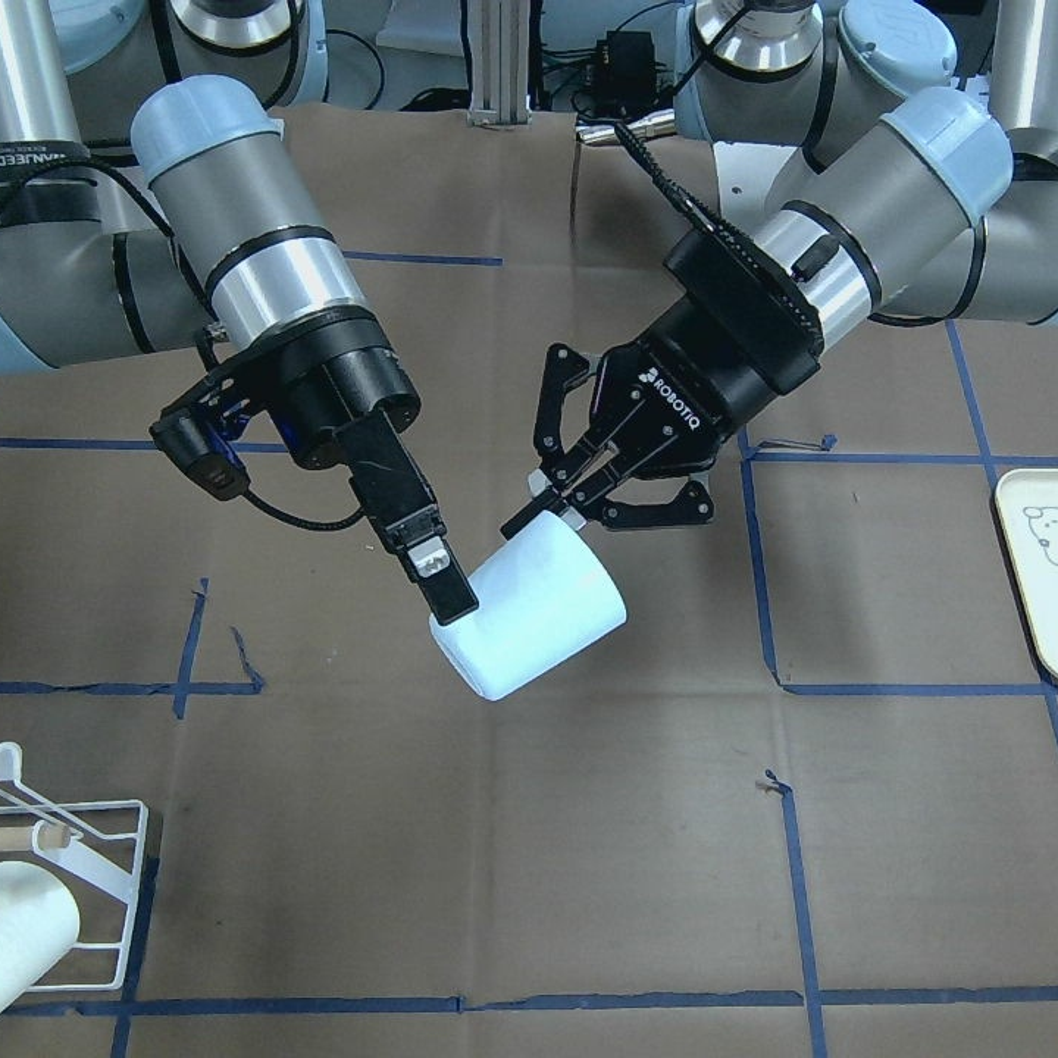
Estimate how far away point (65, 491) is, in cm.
93.4
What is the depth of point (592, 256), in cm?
110.5
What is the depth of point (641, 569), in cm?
91.6
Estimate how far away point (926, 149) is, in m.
0.53
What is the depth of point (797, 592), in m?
0.91
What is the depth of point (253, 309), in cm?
52.6
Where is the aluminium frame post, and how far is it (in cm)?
(498, 30), 109.1 cm
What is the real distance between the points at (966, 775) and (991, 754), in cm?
3.1
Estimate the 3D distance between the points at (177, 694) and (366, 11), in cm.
202.7
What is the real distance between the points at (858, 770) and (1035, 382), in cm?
47.2
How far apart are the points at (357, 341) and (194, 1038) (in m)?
0.51
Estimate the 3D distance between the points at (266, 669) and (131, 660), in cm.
11.1
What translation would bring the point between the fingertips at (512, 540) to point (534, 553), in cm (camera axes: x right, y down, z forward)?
1.3, 0.7, -2.8
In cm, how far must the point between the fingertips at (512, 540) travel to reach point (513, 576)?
3.8
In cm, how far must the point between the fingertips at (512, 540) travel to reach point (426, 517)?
8.9
